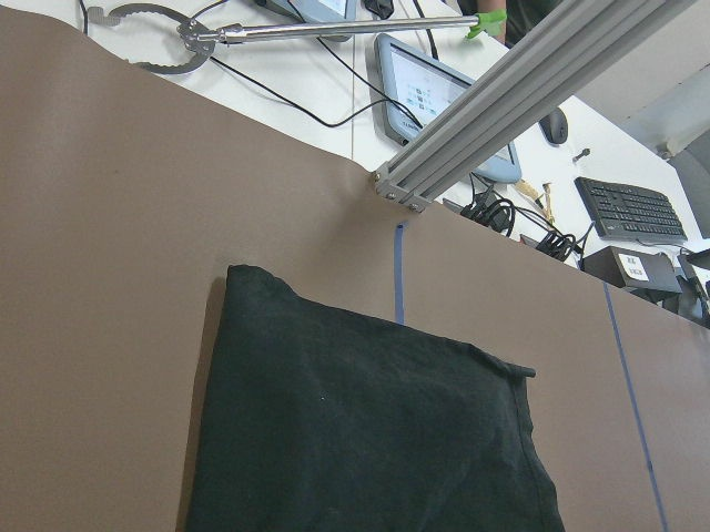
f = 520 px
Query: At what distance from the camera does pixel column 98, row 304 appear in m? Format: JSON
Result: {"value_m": 0.353}
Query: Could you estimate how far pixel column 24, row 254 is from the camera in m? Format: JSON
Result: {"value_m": 0.340}
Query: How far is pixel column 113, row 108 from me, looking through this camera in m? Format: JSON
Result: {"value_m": 0.423}
